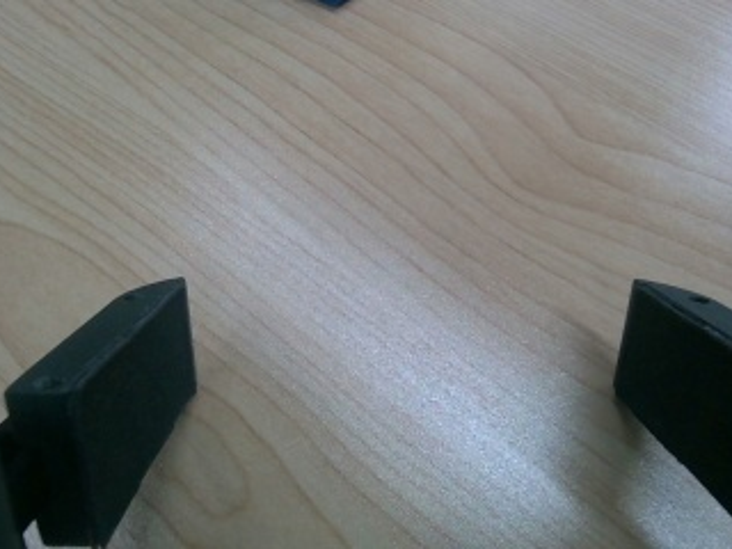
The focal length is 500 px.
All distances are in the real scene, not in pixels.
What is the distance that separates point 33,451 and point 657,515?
0.101m

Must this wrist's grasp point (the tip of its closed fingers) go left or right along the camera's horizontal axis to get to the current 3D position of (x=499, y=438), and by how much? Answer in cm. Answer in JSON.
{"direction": "right", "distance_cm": 1.8}

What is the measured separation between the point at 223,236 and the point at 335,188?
3.0 cm

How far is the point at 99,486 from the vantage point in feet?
0.207

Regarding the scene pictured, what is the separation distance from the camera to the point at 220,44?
148 millimetres

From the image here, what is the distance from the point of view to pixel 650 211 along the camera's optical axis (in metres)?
0.121

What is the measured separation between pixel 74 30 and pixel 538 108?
0.464 ft

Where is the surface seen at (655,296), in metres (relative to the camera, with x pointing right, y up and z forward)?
(0.046, -0.003, 0.079)

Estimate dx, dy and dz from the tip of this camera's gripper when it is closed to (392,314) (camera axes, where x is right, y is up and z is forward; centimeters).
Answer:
(-0.2, 0.0, -0.4)

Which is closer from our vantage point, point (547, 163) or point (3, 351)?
point (3, 351)

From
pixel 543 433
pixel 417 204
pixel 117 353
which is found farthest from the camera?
pixel 417 204

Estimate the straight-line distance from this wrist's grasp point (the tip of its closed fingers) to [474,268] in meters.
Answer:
0.020

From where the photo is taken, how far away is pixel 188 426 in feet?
0.318

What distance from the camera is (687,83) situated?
0.141 meters

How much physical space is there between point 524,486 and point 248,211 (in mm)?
85

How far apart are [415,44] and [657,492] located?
0.129 meters

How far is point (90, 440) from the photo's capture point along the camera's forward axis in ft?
0.199

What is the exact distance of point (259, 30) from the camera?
5.96 inches

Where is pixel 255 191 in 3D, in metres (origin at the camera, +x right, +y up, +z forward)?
(-0.028, 0.021, 0.123)

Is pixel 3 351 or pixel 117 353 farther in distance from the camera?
pixel 3 351

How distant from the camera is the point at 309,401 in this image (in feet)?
0.326

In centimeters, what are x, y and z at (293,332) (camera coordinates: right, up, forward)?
(-1.5, -1.2, 10.6)

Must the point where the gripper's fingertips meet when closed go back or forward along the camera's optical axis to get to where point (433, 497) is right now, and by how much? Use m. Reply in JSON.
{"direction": "back", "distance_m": 0.021}

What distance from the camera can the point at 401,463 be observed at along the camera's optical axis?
9.4cm

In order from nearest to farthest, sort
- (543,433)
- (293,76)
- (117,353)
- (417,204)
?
(117,353) < (543,433) < (417,204) < (293,76)

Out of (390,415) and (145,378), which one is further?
(390,415)

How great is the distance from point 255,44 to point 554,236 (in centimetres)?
10.3
